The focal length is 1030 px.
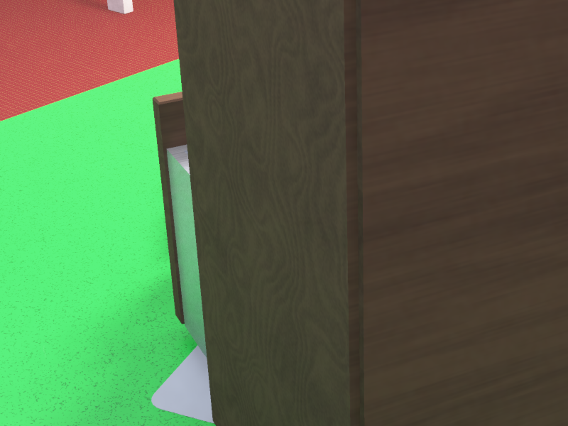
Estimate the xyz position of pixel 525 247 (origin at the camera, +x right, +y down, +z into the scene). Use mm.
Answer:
(90, 13, 382)

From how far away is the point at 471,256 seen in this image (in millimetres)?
373

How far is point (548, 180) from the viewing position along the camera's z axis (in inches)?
14.70

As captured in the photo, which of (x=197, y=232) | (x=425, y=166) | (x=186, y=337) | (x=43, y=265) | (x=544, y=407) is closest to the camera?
(x=425, y=166)

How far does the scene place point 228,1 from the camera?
405 mm

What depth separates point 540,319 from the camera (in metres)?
0.402

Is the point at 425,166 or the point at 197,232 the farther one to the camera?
the point at 197,232

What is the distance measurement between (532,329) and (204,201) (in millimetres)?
176

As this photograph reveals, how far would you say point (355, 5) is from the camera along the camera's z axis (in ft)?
1.033

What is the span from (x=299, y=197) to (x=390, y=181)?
0.163 feet

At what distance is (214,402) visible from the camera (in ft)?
1.874

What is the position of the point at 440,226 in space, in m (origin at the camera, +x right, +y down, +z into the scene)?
(0.055, 0.005, 0.361)

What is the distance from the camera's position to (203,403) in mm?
599

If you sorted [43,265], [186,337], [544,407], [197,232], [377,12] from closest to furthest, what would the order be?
[377,12], [544,407], [197,232], [186,337], [43,265]

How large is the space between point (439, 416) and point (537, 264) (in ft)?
0.232

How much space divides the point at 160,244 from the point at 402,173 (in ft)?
1.475

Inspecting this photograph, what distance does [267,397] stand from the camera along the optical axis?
477mm

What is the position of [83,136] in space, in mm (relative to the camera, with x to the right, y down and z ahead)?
(-189, -72, 966)

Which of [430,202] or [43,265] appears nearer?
[430,202]

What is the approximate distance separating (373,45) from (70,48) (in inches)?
123.35

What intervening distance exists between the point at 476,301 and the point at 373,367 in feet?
0.152

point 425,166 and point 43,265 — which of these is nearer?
point 425,166

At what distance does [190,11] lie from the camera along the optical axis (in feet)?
1.486
